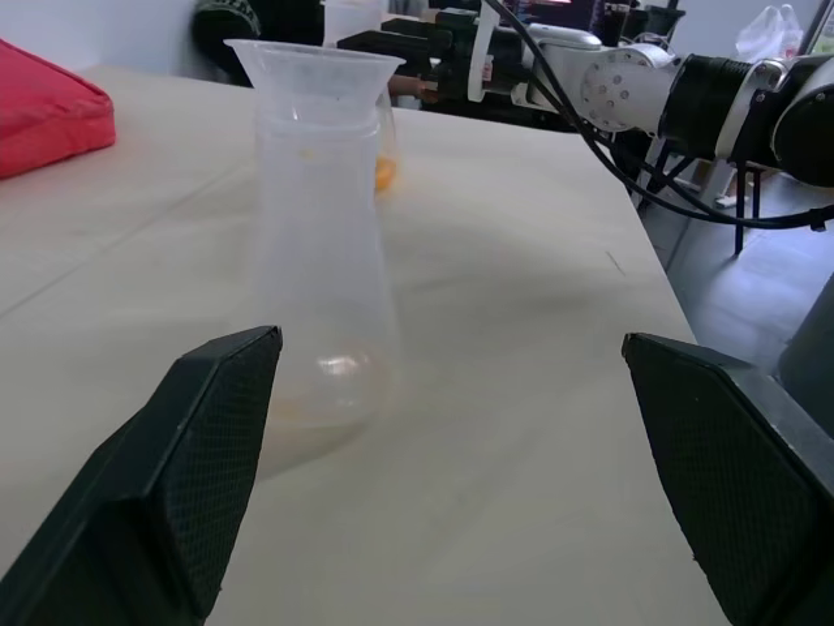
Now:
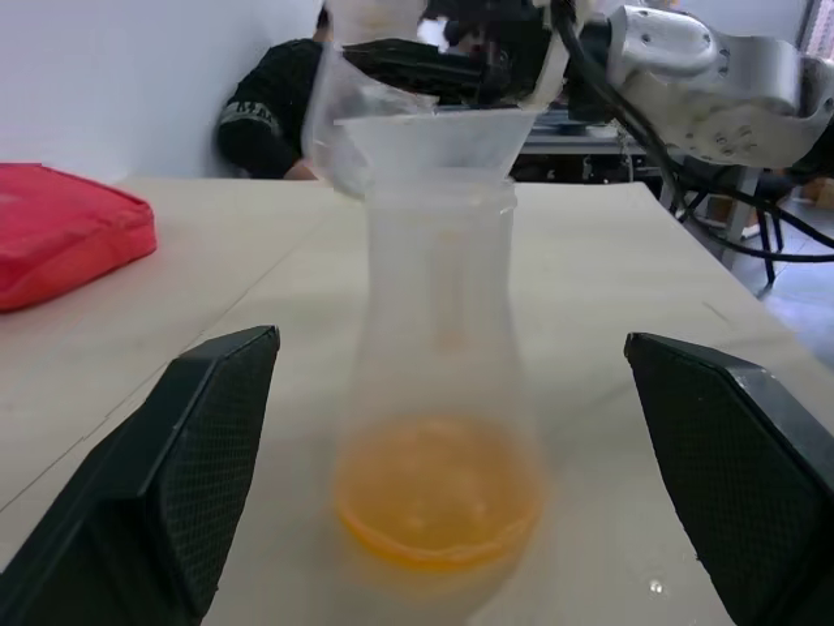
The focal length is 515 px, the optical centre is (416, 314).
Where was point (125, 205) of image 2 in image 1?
[85, 94]
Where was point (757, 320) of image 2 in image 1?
[649, 273]
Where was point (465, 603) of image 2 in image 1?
[312, 449]
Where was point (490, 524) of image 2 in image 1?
[350, 400]
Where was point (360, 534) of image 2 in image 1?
hidden
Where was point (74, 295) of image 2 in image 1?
[28, 177]
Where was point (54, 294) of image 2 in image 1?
[7, 173]
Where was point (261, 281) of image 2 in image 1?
[211, 184]
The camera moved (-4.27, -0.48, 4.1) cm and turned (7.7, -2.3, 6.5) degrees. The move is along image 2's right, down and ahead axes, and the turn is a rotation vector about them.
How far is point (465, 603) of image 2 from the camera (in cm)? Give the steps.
In image 1: (312, 449)
Lens distortion: small
Corrected for the turn = (312, 449) rotated by (-7.7, 2.3, -6.5) degrees = (350, 535)
Parallax in x = 350 − 465 = -115 px
Pixels from centre = 350 − 416 = -66 px
Depth = (focal length × move right − pixels from centre × move ahead) / parallax = (515 × (-4.27) − (-66) × 4.1) / (-115) = (-2199.05 − (-270.6)) / (-115) = -1928.45 / (-115) = 16.8 cm
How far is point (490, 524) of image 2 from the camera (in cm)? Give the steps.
In image 1: (350, 400)
Lens distortion: small
Corrected for the turn = (350, 400) rotated by (-7.7, 2.3, -6.5) degrees = (384, 479)
Parallax in x = 384 − 490 = -106 px
Pixels from centre = 384 − 416 = -32 px
Depth = (focal length × move right − pixels from centre × move ahead) / parallax = (515 × (-4.27) − (-32) × 4.1) / (-106) = (-2199.05 − (-131.2)) / (-106) = -2067.85 / (-106) = 19.5 cm
